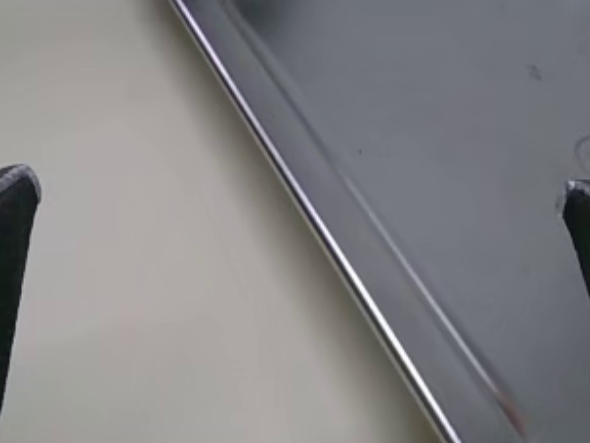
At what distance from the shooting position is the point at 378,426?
15.4 cm

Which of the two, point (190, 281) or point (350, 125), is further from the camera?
point (350, 125)

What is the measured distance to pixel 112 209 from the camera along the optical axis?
185mm

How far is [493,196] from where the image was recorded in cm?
19.8

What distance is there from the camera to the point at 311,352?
16.4 centimetres

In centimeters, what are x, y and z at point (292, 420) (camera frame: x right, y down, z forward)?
(-0.1, 3.9, 15.3)

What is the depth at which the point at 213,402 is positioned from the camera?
0.15m

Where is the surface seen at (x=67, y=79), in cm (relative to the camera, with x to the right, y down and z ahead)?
(-6.7, -4.2, 21.6)

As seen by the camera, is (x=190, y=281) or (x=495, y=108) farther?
(x=495, y=108)

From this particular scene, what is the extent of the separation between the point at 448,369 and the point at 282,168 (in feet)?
0.19

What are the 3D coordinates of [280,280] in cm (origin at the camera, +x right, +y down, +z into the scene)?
(-0.4, 1.3, 17.5)

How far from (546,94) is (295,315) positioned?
0.11 metres

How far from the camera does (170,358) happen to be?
160mm

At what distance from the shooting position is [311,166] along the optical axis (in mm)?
170

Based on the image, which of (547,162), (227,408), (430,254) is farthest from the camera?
(547,162)

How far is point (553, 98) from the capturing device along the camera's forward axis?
22.6 centimetres

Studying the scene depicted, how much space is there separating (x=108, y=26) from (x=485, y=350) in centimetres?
14.9

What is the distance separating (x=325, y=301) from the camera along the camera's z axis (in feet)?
0.57

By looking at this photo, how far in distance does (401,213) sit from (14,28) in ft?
0.44

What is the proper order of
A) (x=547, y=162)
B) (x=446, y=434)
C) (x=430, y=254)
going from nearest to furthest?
1. (x=446, y=434)
2. (x=430, y=254)
3. (x=547, y=162)

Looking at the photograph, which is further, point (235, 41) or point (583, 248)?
point (235, 41)

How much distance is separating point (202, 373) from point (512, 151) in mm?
106

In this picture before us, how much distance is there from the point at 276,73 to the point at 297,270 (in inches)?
2.78
